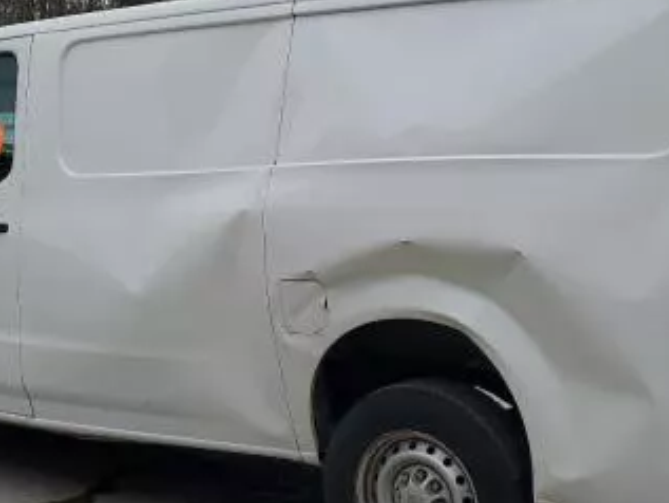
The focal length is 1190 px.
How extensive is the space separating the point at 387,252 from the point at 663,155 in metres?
0.98

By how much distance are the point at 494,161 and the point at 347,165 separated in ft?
1.91

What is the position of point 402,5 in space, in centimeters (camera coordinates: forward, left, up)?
(405, -23, 83)

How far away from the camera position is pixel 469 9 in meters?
3.89

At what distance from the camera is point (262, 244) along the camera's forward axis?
430 centimetres

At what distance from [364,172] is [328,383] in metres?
0.81

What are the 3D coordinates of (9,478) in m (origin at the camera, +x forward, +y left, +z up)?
(5.78, 1.57, -1.10)

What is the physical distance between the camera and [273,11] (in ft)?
14.5

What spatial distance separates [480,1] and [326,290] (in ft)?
3.63

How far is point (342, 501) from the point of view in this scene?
4.14 metres

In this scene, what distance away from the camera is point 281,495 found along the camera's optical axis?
5447 millimetres

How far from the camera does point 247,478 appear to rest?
5724 millimetres

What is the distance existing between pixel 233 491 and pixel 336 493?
148 cm

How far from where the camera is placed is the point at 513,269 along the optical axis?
3.70 meters

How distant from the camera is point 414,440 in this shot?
399 cm

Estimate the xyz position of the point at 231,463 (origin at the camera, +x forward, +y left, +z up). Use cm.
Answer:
(598, 52, -106)

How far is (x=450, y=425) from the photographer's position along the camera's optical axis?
3.83 meters

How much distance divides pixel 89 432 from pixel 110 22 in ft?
5.57
